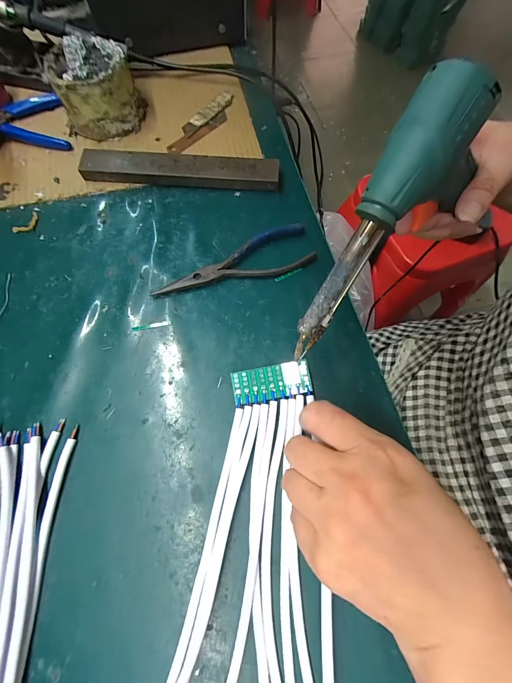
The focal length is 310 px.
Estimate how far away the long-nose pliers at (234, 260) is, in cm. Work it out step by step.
Edges: (152, 292), (303, 233)
Physical span across the line of sight ≈ 15.5 cm
Span in the image = sqrt((303 - 152)^2 + (292 - 233)^2) = 162 px
Distance = focal length * physical span / span in the image = 310 * 15.5 / 162 = 29.7 cm
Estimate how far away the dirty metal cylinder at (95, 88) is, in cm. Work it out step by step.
Edges: (71, 34), (119, 137)
Physical span across the line of sight ≈ 12.4 cm
Span in the image = sqrt((119 - 71)^2 + (137 - 34)^2) = 114 px
Distance = focal length * physical span / span in the image = 310 * 12.4 / 114 = 33.7 cm
